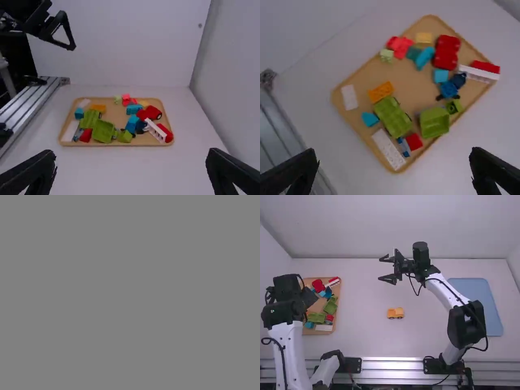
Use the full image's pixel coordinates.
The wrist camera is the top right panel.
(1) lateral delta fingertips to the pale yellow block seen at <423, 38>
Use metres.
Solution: right: 0.082 metres
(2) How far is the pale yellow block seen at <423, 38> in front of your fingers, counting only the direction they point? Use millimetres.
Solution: 388 millimetres
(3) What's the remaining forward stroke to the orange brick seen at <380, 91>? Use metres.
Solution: 0.289 metres
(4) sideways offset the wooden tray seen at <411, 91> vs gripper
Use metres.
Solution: right: 0.045 metres
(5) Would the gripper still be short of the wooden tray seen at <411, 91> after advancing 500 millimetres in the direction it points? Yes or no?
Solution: no
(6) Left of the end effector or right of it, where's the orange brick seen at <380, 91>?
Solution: left
